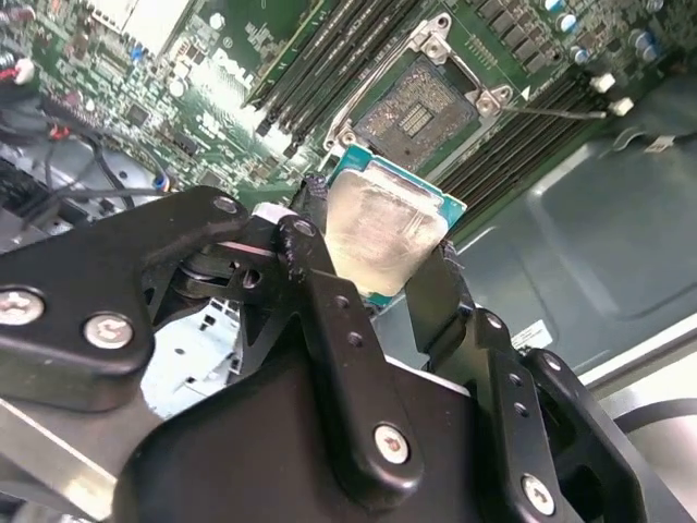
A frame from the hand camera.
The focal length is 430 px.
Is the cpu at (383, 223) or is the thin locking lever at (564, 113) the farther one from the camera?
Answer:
thin locking lever
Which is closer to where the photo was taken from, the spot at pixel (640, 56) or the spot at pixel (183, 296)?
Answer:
spot at pixel (183, 296)
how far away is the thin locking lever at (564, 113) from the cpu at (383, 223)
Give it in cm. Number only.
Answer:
18.4
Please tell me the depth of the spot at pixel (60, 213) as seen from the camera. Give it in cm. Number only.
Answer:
24.5
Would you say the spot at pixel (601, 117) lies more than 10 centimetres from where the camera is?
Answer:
yes
